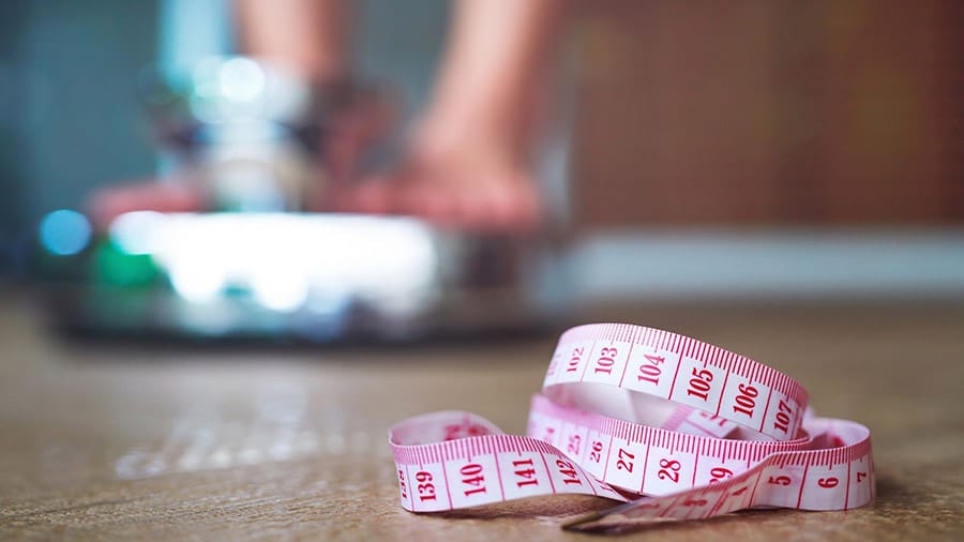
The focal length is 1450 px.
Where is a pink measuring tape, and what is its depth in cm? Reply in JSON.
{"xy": [642, 439], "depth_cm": 28.8}
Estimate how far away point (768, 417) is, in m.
0.29
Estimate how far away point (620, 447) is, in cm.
28.9
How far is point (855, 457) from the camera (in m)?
0.28
